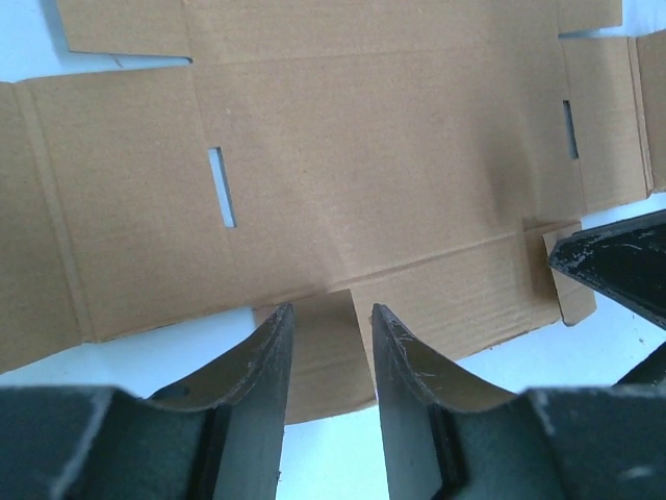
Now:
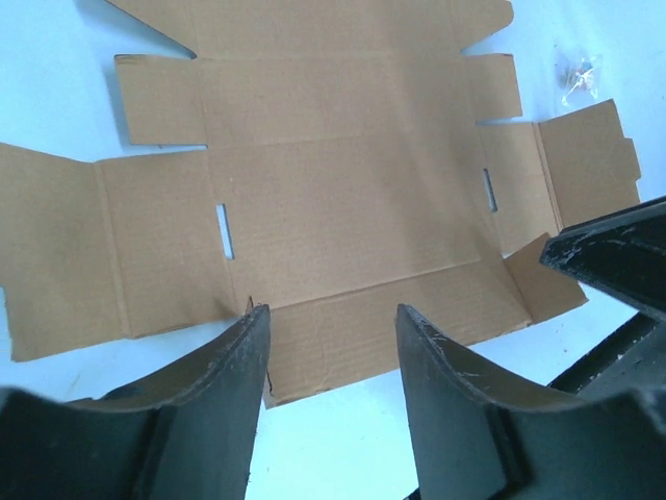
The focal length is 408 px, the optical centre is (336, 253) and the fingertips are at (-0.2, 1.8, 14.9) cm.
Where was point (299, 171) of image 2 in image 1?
[324, 100]
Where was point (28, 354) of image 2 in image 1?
out of view
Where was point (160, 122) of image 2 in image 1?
[117, 17]
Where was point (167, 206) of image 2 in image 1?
[135, 152]
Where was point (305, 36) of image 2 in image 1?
out of view
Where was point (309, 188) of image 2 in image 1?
[339, 124]
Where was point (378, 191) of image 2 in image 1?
[430, 129]
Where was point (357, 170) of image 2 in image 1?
[403, 99]
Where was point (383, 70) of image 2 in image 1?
out of view
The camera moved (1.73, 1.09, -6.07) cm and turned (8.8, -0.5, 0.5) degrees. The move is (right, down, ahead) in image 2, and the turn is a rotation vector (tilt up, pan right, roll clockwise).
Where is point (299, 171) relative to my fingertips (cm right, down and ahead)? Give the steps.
Match in image 1: (324, 100)
Lens distortion: small
With the camera's turn undone = (324, 100) rotated by (-8.8, 0.5, -0.5) degrees = (327, 168)
Disparity in x = 327 - 299 = 28 px
Pixels from centre = 327 - 336 = -9 px
Depth = (focal length * move right - pixels from centre * move ahead) / disparity = (408 * 1.73 - (-9) * (-6.07)) / 28 = (705.84 - 54.63) / 28 = 651.21 / 28 = 23.3 cm
Right of the camera = (x - centre x) * depth / focal length = (299 - 336) * 23.3 / 408 = -2.1 cm
Down from the camera = (y - centre y) * depth / focal length = (171 - 253) * 23.3 / 408 = -4.7 cm
Offset = (right, down, depth) - fingertips = (-2.1, -4.7, 23.3) - (-0.2, 1.8, 14.9) = (-1.9, -6.5, 8.4) cm
Is that point where the fingertips would close? no
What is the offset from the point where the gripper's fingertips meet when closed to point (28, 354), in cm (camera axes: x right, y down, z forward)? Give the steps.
Match in image 1: out of view, so can't triangulate
Estimated depth: about 14.8 cm
Right of the camera = (x - centre x) * depth / focal length = (28 - 336) * 14.8 / 408 = -11.2 cm
Down from the camera = (y - centre y) * depth / focal length = (354 - 253) * 14.8 / 408 = 3.7 cm
Offset = (right, down, depth) - fingertips = (-11.2, 3.7, 14.8) - (-0.2, 1.8, 14.9) = (-11.0, 1.9, -0.1) cm
Is that point where the fingertips would close? no
